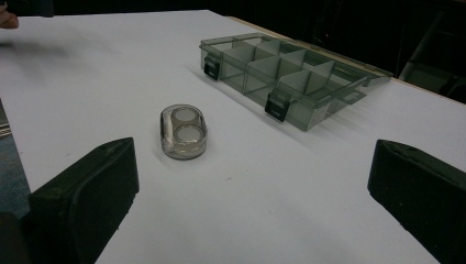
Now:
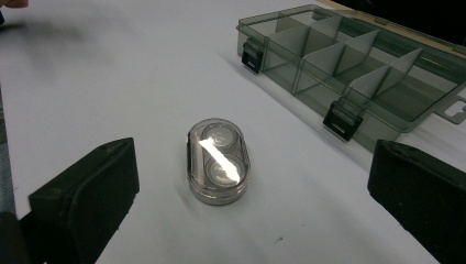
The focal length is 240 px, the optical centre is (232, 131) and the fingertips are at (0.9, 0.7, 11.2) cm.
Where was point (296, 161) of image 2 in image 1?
[243, 134]
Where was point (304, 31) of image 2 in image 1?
[252, 49]
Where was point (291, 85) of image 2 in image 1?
[241, 87]
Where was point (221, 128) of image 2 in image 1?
[186, 110]
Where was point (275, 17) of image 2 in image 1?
[230, 40]
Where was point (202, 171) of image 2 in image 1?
[172, 134]
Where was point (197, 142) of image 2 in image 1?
[168, 117]
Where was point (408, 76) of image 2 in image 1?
[330, 81]
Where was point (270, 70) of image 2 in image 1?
[227, 79]
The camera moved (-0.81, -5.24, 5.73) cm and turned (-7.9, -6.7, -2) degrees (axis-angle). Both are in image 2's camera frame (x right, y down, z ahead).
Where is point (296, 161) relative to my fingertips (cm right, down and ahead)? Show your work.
In image 1: (243, 134)
Lens distortion: small
Without the rotation = (243, 134) rotated by (7.9, 6.7, 2) degrees = (272, 101)
Parallax in y = 101 - 161 = -60 px
Pixels from centre = 101 - 131 = -30 px
Depth = (focal length * move down - pixels from centre * move ahead) / parallax = (240 * (-5.24) - (-30) * 5.73) / (-60) = (-1257.6 - (-171.9)) / (-60) = -1085.7 / (-60) = 18.1 cm
Right of the camera = (x - centre x) * depth / focal length = (296 - 232) * 18.1 / 240 = 4.8 cm
Down from the camera = (y - centre y) * depth / focal length = (161 - 131) * 18.1 / 240 = 2.3 cm
Offset = (right, down, depth) - fingertips = (4.8, 2.3, 18.1) - (0.9, 0.7, 11.2) = (3.9, 1.6, 6.9) cm
Between the fingers? no
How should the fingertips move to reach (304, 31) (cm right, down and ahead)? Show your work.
In image 1: (252, 49)
Lens distortion: small
Without the rotation = (252, 49) rotated by (7.9, 6.7, 2) degrees = (287, 9)
Parallax in y = 9 - 31 = -22 px
Pixels from centre = 9 - 131 = -122 px
Depth = (focal length * move down - pixels from centre * move ahead) / parallax = (240 * (-5.24) - (-122) * 5.73) / (-22) = (-1257.6 - (-699.06)) / (-22) = -558.54 / (-22) = 25.4 cm
Right of the camera ≈ 7.8 cm
Down from the camera ≈ -10.7 cm
Offset = (right, down, depth) - fingertips = (7.8, -10.7, 25.4) - (0.9, 0.7, 11.2) = (6.9, -11.4, 14.2) cm
Between the fingers? no
